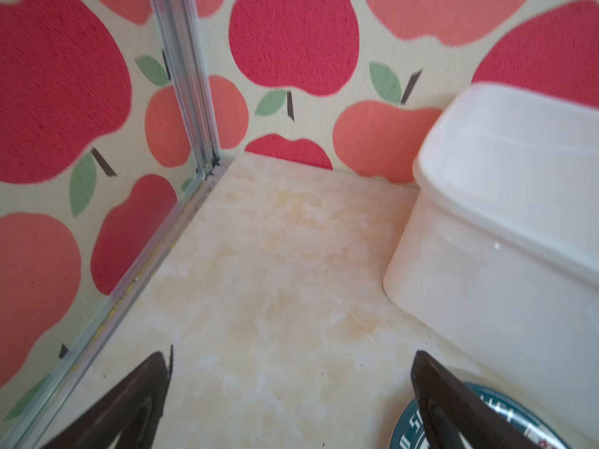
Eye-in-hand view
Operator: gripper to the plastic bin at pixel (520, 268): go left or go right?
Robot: Going by the photo, right.
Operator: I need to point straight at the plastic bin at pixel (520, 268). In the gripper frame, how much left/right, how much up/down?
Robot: The gripper should go 176 millimetres to the right and 28 millimetres down.
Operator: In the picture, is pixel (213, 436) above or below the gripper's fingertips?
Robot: In the picture, pixel (213, 436) is below the gripper's fingertips.
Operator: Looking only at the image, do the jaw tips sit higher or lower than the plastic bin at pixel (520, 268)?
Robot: The jaw tips are lower in the image.
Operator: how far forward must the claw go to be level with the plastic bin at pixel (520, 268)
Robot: 90 millimetres along the approach axis.
